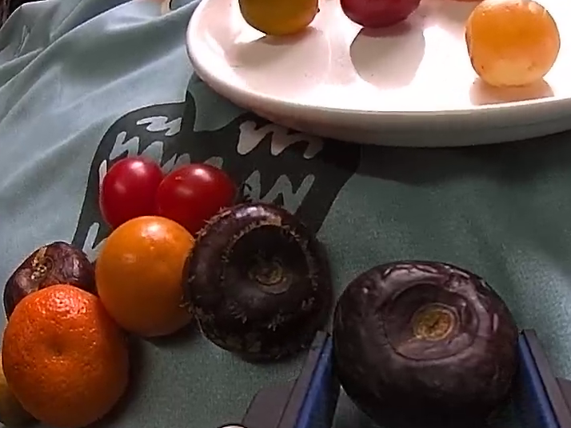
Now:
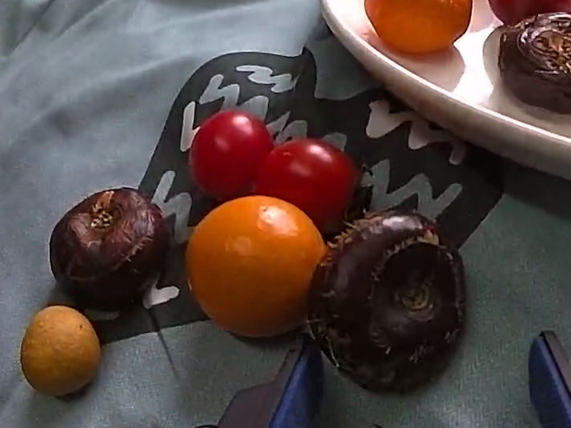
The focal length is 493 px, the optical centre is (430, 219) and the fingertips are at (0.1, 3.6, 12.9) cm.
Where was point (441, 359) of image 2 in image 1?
[307, 327]
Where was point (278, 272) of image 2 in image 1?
[161, 274]
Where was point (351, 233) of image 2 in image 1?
[207, 227]
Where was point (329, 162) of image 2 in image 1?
[208, 180]
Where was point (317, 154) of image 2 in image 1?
[198, 176]
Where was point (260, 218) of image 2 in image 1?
[143, 233]
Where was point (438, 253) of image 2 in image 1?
[281, 232]
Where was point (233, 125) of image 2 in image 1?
[130, 169]
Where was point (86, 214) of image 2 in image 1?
[27, 269]
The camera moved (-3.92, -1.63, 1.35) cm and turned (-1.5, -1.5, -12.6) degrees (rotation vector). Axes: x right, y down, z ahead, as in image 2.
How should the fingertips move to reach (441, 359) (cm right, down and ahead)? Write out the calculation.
Match in image 1: (307, 327)
Lens distortion: small
With the camera's turn undone = (307, 327) rotated by (1.5, 1.5, 12.6) degrees = (302, 285)
Shift in x = 302 - 441 = -139 px
Pixels from centre = 302 - 430 = -128 px
Depth = (focal length * move right - pixels from centre * move ahead) / shift = (493 * (-3.92) - (-128) * 1.35) / (-139) = (-1932.56 - (-172.8)) / (-139) = -1759.76 / (-139) = 12.7 cm
Right of the camera = (x - centre x) * depth / focal length = (441 - 430) * 12.7 / 493 = 0.3 cm
Down from the camera = (y - centre y) * depth / focal length = (359 - 219) * 12.7 / 493 = 3.6 cm
From the fingertips = (right, down, depth) - fingertips = (0.3, 3.6, 12.7) - (0.1, 3.6, 12.9) = (0.2, 0.0, -0.2) cm
Would the fingertips close on that exact spot? yes
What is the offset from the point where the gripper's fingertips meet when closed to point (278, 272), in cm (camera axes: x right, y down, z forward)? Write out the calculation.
Match in image 1: (161, 274)
Lens distortion: too large to triangulate
Depth ≈ 11.3 cm
Right of the camera = (x - centre x) * depth / focal length = (278 - 430) * 11.3 / 493 = -3.5 cm
Down from the camera = (y - centre y) * depth / focal length = (272 - 219) * 11.3 / 493 = 1.2 cm
From the fingertips = (right, down, depth) - fingertips = (-3.5, 1.2, 11.3) - (0.1, 3.6, 12.9) = (-3.6, -2.4, -1.6) cm
Would the fingertips close on that exact spot? no
